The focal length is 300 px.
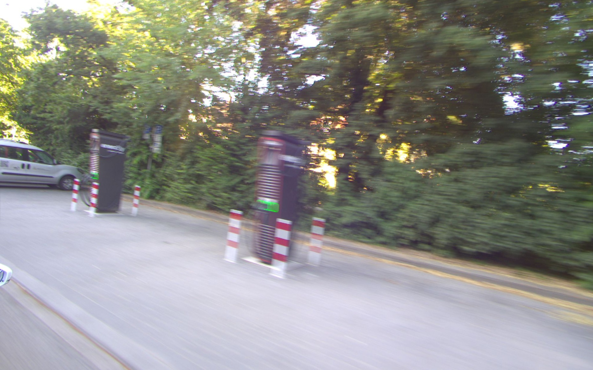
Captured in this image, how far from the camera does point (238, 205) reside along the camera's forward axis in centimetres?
1107

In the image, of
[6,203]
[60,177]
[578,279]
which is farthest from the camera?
[60,177]

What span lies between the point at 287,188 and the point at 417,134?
4466mm

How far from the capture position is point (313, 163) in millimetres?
10153

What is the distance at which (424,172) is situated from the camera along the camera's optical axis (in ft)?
31.5

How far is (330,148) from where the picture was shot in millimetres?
9370

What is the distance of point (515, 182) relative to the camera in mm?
6663

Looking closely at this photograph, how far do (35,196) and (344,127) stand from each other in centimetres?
1123

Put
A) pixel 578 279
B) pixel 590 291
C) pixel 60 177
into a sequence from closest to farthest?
1. pixel 590 291
2. pixel 578 279
3. pixel 60 177

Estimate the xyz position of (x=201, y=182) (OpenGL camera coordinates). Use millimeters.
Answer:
(-3841, 424, -12138)

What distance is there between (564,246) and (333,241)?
5.00 m

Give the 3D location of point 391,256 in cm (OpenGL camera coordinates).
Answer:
(223, -146, -726)

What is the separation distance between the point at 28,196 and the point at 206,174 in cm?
608

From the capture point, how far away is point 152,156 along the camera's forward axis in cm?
1380

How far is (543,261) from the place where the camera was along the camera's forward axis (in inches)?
275

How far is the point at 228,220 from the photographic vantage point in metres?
10.1

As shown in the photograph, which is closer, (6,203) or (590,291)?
(590,291)

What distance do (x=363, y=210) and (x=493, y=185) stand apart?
317 cm

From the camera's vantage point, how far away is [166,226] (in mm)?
8179

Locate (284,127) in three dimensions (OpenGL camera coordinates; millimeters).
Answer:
(-443, 2057, -9911)

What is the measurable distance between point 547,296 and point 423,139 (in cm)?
415

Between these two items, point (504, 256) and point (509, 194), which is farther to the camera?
point (504, 256)
